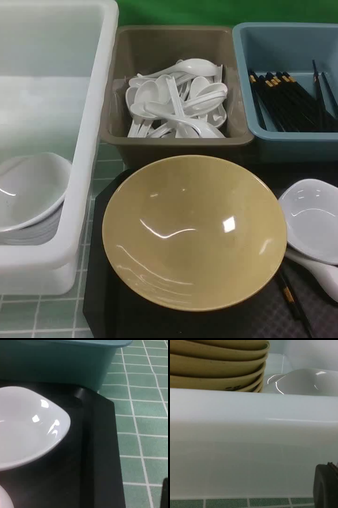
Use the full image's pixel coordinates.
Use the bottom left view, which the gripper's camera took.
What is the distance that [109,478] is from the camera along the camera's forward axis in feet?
0.891

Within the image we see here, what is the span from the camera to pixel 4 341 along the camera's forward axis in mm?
358

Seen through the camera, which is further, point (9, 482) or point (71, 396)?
point (71, 396)

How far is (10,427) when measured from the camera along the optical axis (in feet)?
1.116

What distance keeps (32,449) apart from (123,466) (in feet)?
0.332

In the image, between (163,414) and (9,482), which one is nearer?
(9,482)

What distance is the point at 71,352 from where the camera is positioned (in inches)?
14.27

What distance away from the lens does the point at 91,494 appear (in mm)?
263

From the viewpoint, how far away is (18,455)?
12.03 inches

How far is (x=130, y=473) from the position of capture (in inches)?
11.73

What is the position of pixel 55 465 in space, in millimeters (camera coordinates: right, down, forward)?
(-30, 44, 302)

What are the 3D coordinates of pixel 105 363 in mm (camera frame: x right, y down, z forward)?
(29, -81, 379)

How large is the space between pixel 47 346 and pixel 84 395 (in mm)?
83

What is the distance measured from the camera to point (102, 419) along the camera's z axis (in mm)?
343

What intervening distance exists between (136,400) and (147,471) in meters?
0.138

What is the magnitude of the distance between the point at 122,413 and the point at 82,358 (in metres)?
0.090
